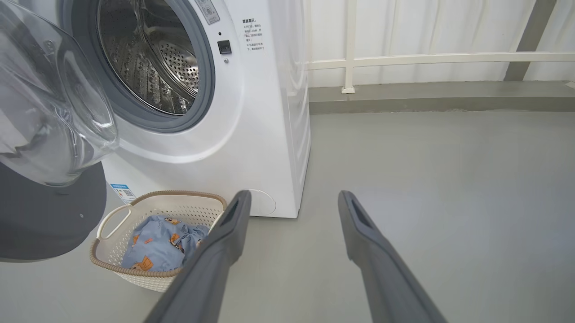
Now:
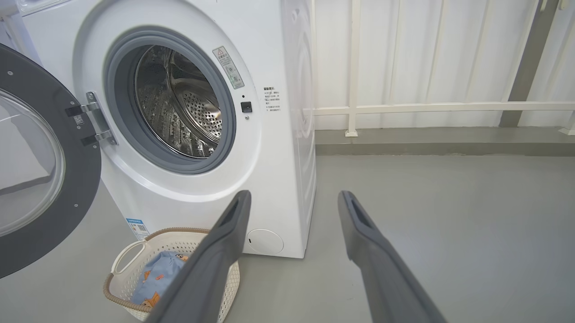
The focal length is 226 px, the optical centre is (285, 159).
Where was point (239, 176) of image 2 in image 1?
[223, 133]
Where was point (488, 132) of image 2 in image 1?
[492, 86]
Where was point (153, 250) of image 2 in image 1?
[140, 215]
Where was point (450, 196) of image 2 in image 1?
[450, 152]
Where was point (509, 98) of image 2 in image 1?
[518, 48]
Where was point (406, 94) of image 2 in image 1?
[408, 44]
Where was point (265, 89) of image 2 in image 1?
[244, 22]
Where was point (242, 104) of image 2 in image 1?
[219, 43]
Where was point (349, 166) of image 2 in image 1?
[346, 124]
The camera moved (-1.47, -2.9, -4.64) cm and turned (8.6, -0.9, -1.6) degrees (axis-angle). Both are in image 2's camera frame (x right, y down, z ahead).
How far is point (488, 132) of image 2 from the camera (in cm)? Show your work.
Match in image 1: (492, 86)
Lens distortion: too large to triangulate
Estimated depth ~ 113.6 cm
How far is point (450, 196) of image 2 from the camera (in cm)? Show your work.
Match in image 1: (450, 152)
Lens distortion: small
With the camera's turn undone = (450, 152) rotated by (-8.6, 0.9, 1.6) degrees = (457, 191)
Disparity in x = 457 - 450 = 7 px, too small to triangulate
Estimated depth ~ 83.7 cm
